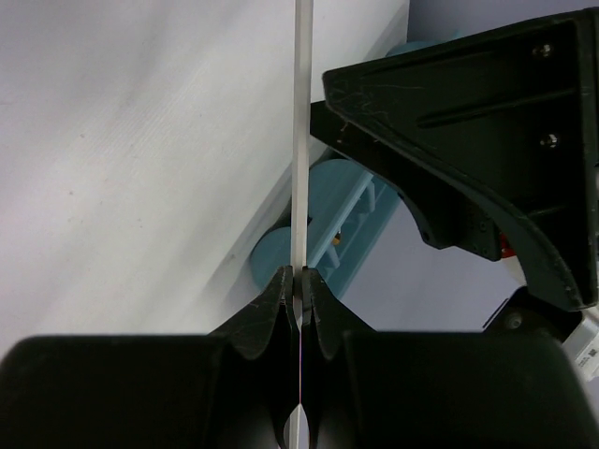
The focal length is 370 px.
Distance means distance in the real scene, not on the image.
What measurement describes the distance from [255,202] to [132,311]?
0.612 feet

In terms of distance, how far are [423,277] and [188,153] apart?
1.773 feet

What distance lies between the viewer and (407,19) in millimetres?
600

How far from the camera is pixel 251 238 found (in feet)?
1.614

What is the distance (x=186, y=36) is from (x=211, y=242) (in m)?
0.220

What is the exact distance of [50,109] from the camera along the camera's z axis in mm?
206

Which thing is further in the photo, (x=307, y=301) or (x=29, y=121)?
(x=29, y=121)

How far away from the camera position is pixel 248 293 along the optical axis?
1.865 feet

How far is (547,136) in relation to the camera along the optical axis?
127 mm

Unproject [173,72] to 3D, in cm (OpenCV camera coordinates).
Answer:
(-8.8, -10.9, 26.4)

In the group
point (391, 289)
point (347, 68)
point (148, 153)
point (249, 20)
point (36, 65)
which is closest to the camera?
point (347, 68)

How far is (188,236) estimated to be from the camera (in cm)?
37.1

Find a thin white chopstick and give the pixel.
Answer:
[299,140]

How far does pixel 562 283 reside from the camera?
12.8 centimetres

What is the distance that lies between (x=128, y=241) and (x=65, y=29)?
16.3cm

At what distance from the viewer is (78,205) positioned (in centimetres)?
24.8

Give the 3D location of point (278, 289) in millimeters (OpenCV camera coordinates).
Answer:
(-5, 20, 113)

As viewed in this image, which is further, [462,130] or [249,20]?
[249,20]
